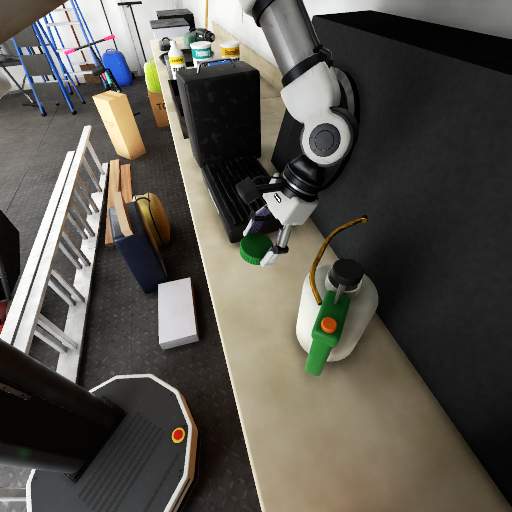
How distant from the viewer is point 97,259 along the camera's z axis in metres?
1.943

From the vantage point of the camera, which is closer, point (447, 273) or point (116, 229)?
point (447, 273)

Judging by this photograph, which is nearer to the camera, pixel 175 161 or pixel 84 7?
pixel 175 161

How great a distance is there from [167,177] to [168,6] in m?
3.895

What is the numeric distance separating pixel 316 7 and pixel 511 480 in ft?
4.750

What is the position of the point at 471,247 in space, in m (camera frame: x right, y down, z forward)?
(0.327, -0.013, 0.410)

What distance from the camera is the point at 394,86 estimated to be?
1.705 ft

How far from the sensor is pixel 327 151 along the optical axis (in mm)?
345

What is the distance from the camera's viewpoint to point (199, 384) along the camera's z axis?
4.438 feet

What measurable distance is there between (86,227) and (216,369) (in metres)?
1.427

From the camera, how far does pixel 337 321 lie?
0.357 metres

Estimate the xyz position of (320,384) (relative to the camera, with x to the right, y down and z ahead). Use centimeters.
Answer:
(11.8, 23.5, 49.3)

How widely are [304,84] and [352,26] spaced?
463 mm

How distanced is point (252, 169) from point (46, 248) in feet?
4.167

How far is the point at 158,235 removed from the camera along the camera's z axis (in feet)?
6.245

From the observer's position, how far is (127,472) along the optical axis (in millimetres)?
928

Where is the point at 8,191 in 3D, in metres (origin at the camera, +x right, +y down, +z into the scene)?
(-2.351, -0.613, 2.567)

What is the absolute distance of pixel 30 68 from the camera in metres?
3.461

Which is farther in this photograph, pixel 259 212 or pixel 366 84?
pixel 366 84

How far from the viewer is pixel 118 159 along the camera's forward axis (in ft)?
9.301

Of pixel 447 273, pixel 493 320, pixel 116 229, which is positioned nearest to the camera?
pixel 493 320

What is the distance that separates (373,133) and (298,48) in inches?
12.64

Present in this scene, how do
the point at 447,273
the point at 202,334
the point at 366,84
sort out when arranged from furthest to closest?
the point at 202,334 → the point at 366,84 → the point at 447,273
